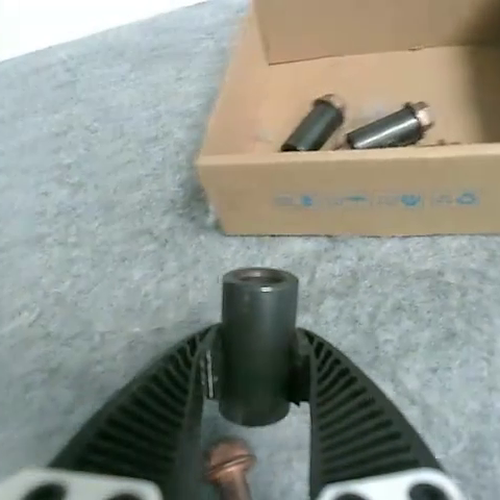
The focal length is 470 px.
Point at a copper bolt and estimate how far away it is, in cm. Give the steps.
Position in the image: (230, 458)
Endpoints: (206, 468), (249, 468)
Span in pixels = 249 - 206 = 43 px
True span ~ 1.5 cm
Distance = focal length * true span / span in pixels = 470 * 1.5 / 43 = 16.4 cm
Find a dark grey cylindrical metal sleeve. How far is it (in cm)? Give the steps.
Position in the image: (316, 129)
Endpoints: (303, 120), (328, 138)
Span in pixels = sqrt((328 - 303)**2 + (138 - 120)**2) = 31 px
True span ~ 1.7 cm
Distance = focal length * true span / span in pixels = 470 * 1.7 / 31 = 25.8 cm
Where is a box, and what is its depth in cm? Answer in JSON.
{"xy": [473, 57], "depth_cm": 28.0}
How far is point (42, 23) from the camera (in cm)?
38.7
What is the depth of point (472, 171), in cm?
17.9
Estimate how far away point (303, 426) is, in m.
0.174
